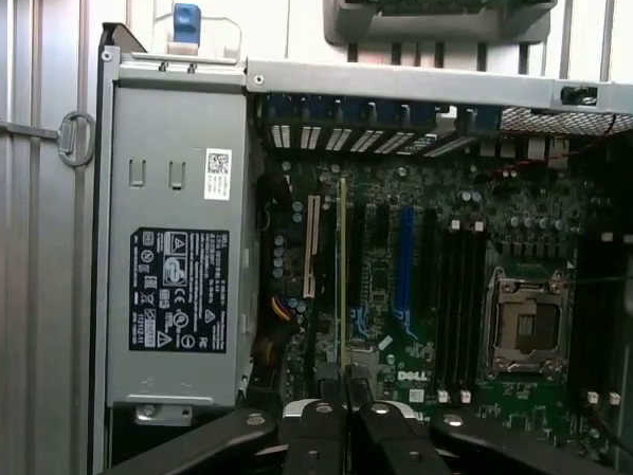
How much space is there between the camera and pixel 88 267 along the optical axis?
37.1cm

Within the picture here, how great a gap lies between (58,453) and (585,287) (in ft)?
1.646

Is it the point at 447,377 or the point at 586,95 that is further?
the point at 447,377

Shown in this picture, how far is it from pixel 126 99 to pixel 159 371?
14.0cm

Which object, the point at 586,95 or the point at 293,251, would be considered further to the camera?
the point at 293,251

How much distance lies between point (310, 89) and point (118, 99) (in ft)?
0.317

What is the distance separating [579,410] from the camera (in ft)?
1.253

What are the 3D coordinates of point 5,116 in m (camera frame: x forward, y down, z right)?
(0.359, -0.105, -0.271)

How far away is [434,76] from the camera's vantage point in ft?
0.690

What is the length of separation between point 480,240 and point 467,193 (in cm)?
4.4

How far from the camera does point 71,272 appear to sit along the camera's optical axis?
370 millimetres

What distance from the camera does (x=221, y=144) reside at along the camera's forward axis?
21.2cm

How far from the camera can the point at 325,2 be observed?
14.49 inches

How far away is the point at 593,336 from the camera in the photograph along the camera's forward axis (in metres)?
0.377

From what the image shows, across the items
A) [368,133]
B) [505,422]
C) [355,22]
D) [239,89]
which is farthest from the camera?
[505,422]

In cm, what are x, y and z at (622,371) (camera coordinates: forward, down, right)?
(37.7, 12.3, 28.0)

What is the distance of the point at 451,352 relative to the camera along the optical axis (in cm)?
37.1

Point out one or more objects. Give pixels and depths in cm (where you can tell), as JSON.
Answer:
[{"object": "ram", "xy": [344, 285]}, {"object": "socket", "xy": [526, 327], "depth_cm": 37.3}]
